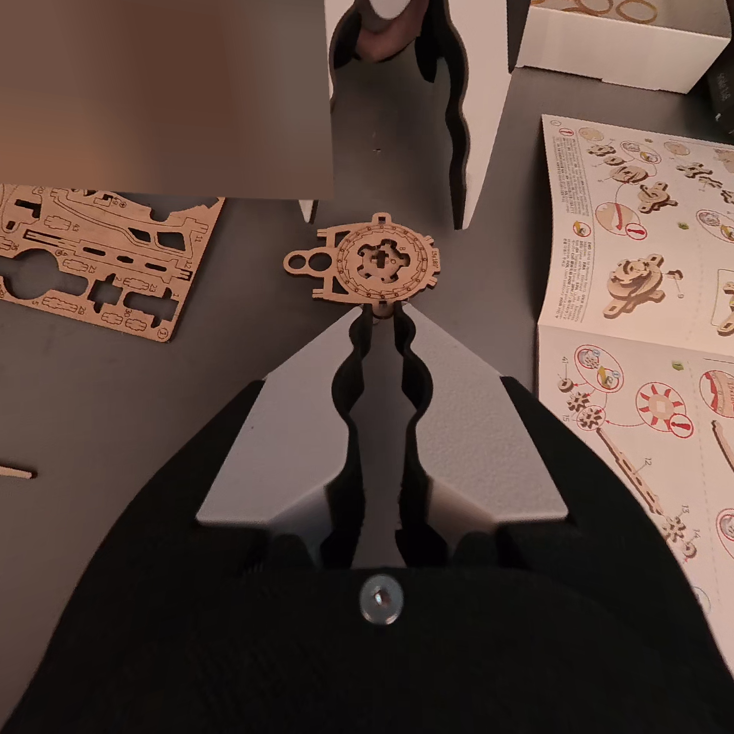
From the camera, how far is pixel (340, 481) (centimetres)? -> Its depth is about 7.3 centimetres.
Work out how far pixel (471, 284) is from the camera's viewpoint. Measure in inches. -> Somewhere near 7.2 inches.
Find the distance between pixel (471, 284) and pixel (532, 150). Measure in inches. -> About 4.1 inches.
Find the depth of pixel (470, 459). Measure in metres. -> Roughly 0.075 metres from the viewpoint.
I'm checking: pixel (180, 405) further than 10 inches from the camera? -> no
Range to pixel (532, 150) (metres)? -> The depth is 0.209 metres.
